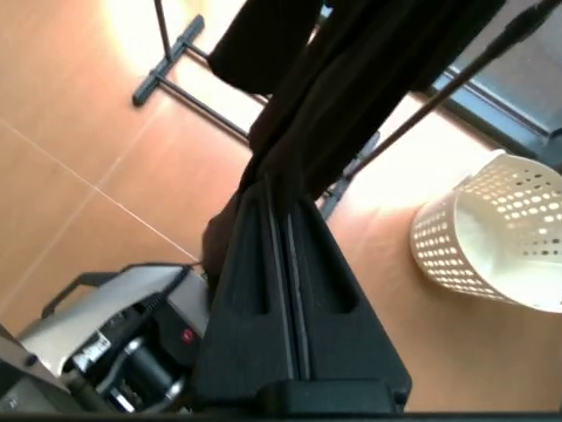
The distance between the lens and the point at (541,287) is 1.15 m.
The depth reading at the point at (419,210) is 1.34 m.
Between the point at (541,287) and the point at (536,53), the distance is 0.71 m.
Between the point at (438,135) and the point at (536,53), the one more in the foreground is the point at (536,53).
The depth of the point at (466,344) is 1.32 m.
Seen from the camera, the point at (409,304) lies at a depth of 1.32 m.
